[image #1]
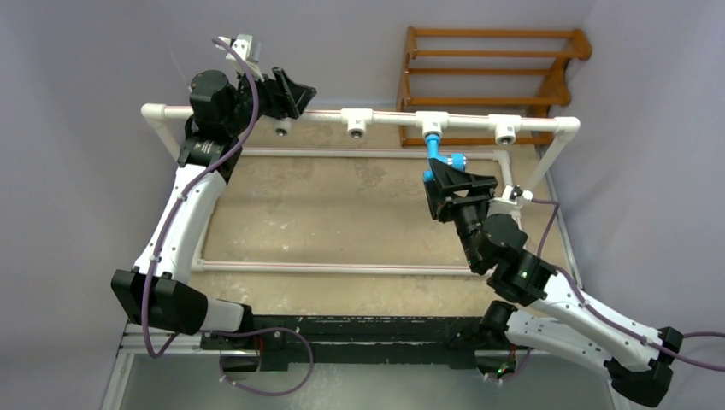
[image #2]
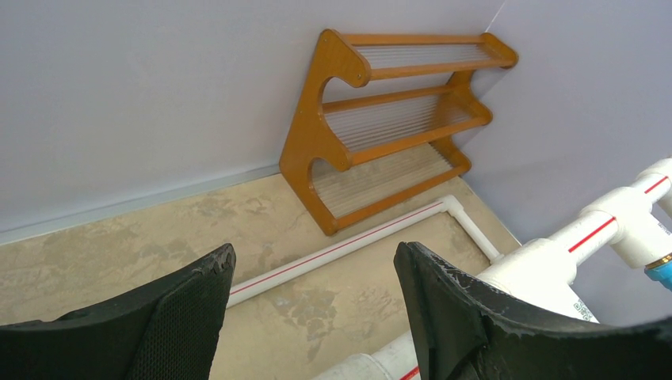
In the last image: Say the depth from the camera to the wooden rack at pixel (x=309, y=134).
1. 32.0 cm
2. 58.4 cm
2
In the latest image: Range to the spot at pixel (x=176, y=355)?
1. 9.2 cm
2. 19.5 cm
1
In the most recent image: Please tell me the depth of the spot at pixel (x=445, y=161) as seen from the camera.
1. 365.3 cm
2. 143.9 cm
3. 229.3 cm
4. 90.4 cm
4
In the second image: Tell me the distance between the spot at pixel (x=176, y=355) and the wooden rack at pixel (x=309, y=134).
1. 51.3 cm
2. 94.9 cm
1
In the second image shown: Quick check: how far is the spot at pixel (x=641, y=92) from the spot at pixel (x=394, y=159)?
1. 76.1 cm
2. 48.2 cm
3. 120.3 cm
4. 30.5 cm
2
